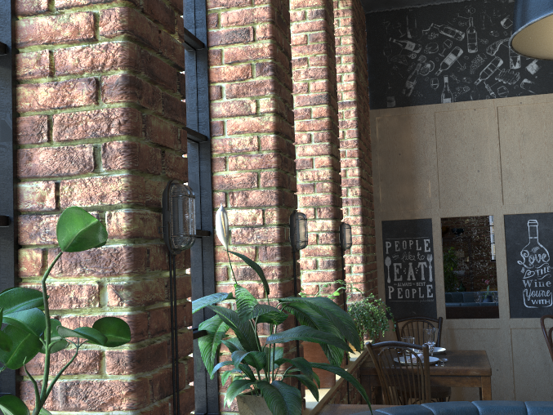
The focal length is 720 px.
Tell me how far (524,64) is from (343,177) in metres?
1.74

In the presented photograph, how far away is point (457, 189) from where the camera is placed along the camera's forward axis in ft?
18.2

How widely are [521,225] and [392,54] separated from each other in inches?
64.9

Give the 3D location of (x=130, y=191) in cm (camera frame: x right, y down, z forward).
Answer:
(-28, -3, 135)

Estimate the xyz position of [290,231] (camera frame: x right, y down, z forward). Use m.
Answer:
(0.05, 0.09, 2.65)

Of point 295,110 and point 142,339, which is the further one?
point 295,110

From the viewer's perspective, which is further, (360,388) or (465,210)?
(465,210)

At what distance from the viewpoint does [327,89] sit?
376cm

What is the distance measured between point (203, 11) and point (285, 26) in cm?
34

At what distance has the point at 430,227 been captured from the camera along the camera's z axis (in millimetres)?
5565

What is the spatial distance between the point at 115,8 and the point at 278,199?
4.12ft

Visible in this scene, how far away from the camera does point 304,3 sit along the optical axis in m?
3.81

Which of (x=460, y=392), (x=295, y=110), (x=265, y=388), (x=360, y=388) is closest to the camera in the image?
(x=265, y=388)

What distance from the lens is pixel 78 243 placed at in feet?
3.16

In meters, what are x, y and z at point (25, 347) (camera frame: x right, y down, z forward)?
(-0.38, 0.21, 1.08)

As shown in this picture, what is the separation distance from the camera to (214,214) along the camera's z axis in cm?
258

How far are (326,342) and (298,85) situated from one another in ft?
6.60

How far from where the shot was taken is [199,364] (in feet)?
8.17

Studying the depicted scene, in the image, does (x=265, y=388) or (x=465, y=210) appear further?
(x=465, y=210)

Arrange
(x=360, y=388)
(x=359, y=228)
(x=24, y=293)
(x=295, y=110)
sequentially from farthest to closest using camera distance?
(x=359, y=228)
(x=295, y=110)
(x=360, y=388)
(x=24, y=293)

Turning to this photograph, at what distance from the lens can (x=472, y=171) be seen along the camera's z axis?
217 inches

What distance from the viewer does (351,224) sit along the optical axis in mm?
4906

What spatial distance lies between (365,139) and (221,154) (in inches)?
113
